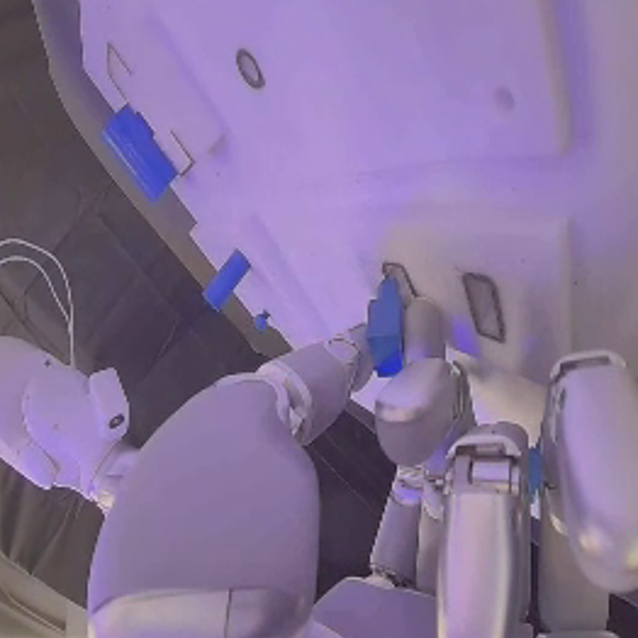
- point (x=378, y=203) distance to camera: 11.2 cm
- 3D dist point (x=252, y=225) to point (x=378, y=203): 11.7 cm
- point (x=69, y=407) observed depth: 28.1 cm
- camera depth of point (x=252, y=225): 20.9 cm
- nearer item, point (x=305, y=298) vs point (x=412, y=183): Point (x=412, y=183)
